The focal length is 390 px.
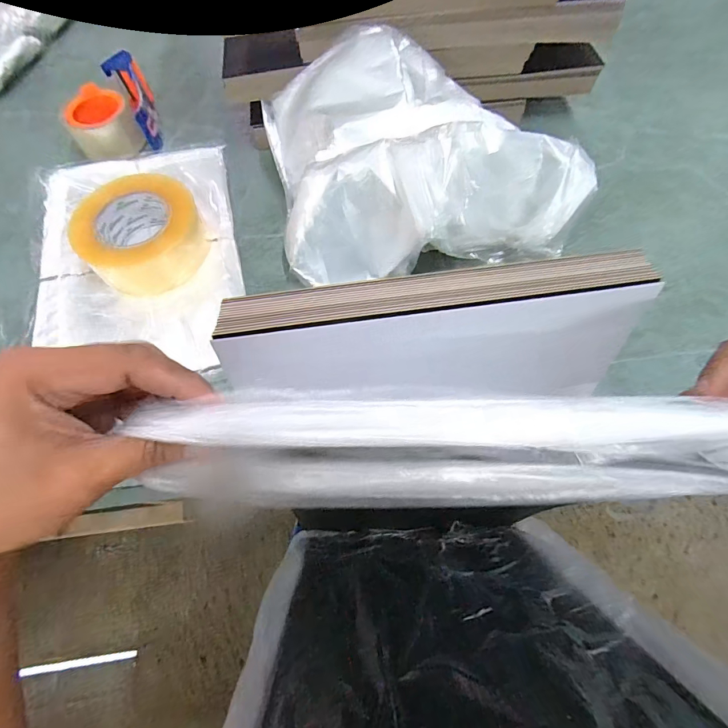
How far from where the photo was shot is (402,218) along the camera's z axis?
0.380m

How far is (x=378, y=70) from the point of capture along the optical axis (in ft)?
1.293

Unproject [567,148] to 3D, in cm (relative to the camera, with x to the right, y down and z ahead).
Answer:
(19.9, -21.0, 37.7)

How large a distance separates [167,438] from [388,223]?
309 mm

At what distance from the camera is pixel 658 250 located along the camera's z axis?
1.519 ft

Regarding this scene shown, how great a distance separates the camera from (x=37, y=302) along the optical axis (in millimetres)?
427

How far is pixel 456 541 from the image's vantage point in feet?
1.422

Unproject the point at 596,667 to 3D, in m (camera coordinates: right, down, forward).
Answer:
(0.144, 0.188, 0.239)

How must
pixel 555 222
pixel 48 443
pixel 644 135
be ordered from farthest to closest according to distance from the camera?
pixel 644 135 > pixel 555 222 > pixel 48 443

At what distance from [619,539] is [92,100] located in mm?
1507

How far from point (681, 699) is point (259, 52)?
2.241 feet

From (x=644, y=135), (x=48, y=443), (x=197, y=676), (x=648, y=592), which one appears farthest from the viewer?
(x=648, y=592)

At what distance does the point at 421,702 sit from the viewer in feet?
0.765

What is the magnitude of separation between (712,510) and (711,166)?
3.461 feet

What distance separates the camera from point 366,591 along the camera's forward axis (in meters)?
0.353

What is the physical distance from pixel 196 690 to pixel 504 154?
0.540 m

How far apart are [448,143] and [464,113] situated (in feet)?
0.244

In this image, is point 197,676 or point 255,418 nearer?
point 255,418

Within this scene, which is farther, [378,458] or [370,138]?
[370,138]

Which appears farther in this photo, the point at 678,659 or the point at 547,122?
the point at 547,122

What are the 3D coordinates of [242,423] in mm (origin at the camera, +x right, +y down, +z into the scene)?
(-48, 23, 152)

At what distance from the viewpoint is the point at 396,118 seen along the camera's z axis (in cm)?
39.4

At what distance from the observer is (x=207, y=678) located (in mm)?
315
